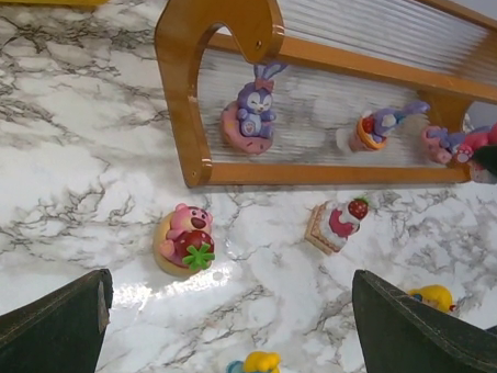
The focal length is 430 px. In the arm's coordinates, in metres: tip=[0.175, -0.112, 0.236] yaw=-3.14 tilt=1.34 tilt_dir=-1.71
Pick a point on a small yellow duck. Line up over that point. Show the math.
Small yellow duck: at (437, 296)
Where the gripper would land: (88, 357)
Error right in the picture ≈ 0.368 m
Error up in the picture ≈ 0.087 m
Picture right, in the arm's axes = (cos(yaw), sin(yaw)) = (cos(-3.14), sin(-3.14)) = (-1.000, -0.002)
Picture up, in the arm's axes = (-sin(yaw), cos(yaw)) = (0.002, -1.000)
Move = error right × picture right + error up × picture up = 0.368 × (-1.000, -0.002) + 0.087 × (0.002, -1.000) = (-0.368, -0.088) m
Target = tip + move = (0.175, -0.112) + (-0.368, -0.088) = (-0.193, -0.200) m
Length of the move = √((-0.368)² + (-0.088)²) = 0.378 m
Lined up before moving (within 0.02 m)? 0.378 ≥ 0.02, so no
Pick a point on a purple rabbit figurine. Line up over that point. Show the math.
Purple rabbit figurine: at (257, 115)
Where the gripper would land: (88, 357)
Error right in the picture ≈ 0.120 m
Error up in the picture ≈ 0.243 m
Picture right, in the arm's axes = (cos(yaw), sin(yaw)) = (cos(-3.14), sin(-3.14)) = (-1.000, -0.002)
Picture up, in the arm's axes = (-sin(yaw), cos(yaw)) = (0.002, -1.000)
Move = error right × picture right + error up × picture up = 0.120 × (-1.000, -0.002) + 0.243 × (0.002, -1.000) = (-0.120, -0.243) m
Target = tip + move = (0.175, -0.112) + (-0.120, -0.243) = (0.055, -0.355) m
Length of the move = √((-0.120)² + (-0.243)²) = 0.271 m
Lined up before moving (within 0.02 m)? 0.271 ≥ 0.02, so no
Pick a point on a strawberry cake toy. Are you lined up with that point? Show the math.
Strawberry cake toy: at (183, 242)
Where the gripper would land: (88, 357)
Error right in the picture ≈ 0.053 m
Error up in the picture ≈ 0.090 m
Picture right, in the arm's axes = (cos(yaw), sin(yaw)) = (cos(-3.14), sin(-3.14)) = (-1.000, -0.002)
Picture up, in the arm's axes = (-sin(yaw), cos(yaw)) = (0.002, -1.000)
Move = error right × picture right + error up × picture up = 0.053 × (-1.000, -0.002) + 0.090 × (0.002, -1.000) = (-0.053, -0.090) m
Target = tip + move = (0.175, -0.112) + (-0.053, -0.090) = (0.122, -0.202) m
Length of the move = √((-0.053)² + (-0.090)²) = 0.104 m
Lined up (within 0.02 m)? 0.104 ≥ 0.02, so no
